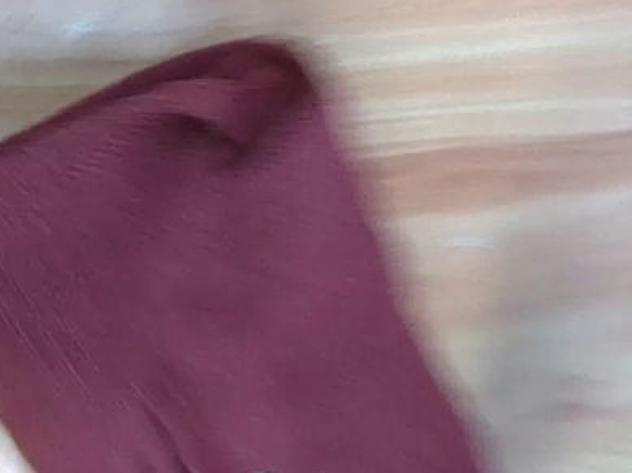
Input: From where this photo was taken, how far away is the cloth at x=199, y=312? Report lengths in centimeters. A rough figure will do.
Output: About 21 centimeters.
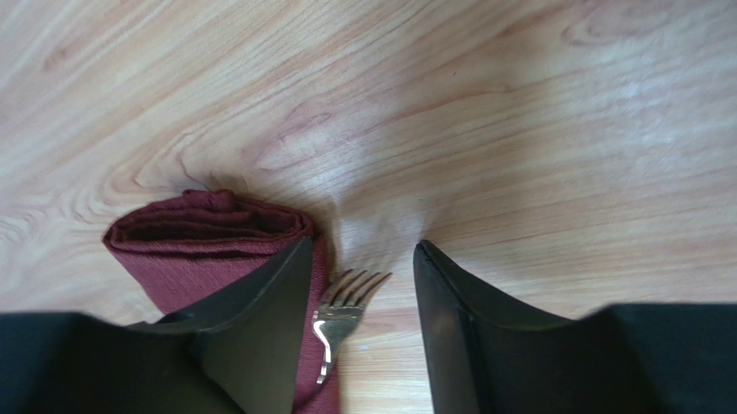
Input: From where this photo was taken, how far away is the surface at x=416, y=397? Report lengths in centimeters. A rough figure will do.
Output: About 19 centimeters.
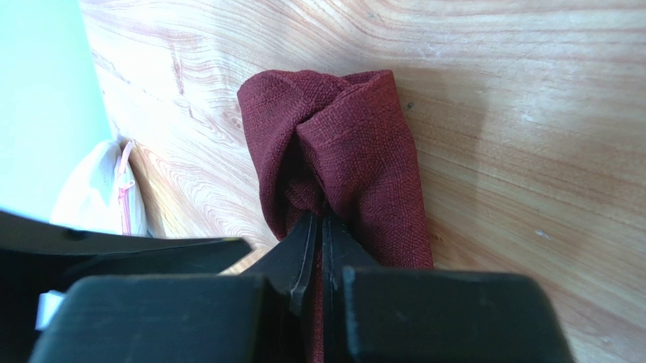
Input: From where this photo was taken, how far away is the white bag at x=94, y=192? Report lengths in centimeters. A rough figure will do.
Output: About 43 centimeters.
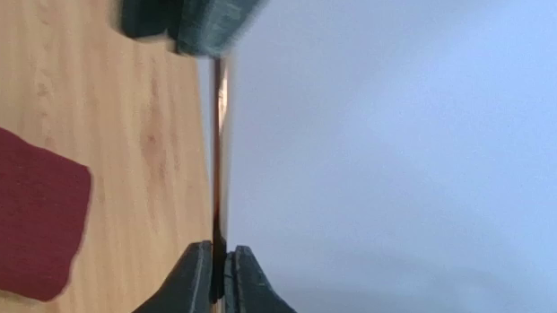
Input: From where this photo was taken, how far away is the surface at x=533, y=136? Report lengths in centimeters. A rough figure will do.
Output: About 63 centimeters.
